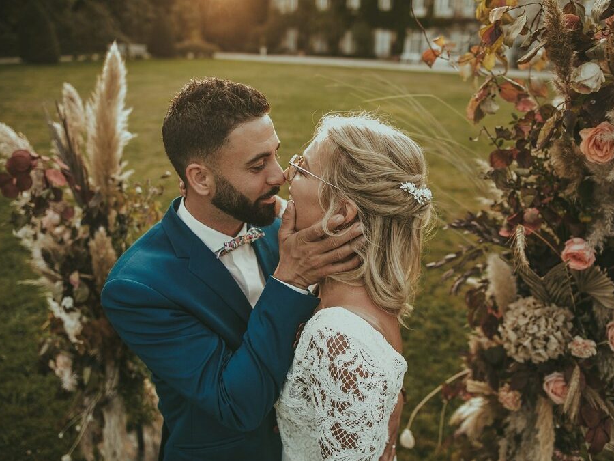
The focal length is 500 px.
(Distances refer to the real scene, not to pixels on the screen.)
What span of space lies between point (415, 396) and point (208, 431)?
95.3 inches

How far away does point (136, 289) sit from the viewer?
201 centimetres

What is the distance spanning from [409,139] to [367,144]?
195 millimetres

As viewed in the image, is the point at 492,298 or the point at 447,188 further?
the point at 447,188

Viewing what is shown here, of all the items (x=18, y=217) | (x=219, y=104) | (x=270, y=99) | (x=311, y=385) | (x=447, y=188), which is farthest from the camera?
(x=270, y=99)

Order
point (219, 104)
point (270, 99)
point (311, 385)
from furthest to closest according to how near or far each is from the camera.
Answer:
1. point (270, 99)
2. point (219, 104)
3. point (311, 385)

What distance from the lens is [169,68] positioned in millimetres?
22106

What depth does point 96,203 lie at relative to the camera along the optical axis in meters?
2.67

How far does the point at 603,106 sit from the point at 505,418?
1539mm

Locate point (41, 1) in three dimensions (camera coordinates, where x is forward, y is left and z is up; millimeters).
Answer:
(23180, 12378, 10648)

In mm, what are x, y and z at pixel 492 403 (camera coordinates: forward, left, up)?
(2521, -948, -880)

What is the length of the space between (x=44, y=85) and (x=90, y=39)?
10.9 m

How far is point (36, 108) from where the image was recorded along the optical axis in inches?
497

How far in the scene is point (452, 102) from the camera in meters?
13.6

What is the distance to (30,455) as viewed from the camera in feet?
11.7

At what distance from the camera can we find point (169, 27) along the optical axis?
91.7 ft

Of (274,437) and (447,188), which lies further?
(447,188)

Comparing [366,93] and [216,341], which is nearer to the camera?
[216,341]

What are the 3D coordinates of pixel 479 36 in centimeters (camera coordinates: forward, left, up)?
(211, -74, 83)

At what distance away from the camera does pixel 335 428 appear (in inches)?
71.2

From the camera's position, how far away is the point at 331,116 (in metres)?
2.21

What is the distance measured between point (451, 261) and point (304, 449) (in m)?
1.16

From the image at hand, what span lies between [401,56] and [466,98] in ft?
66.6
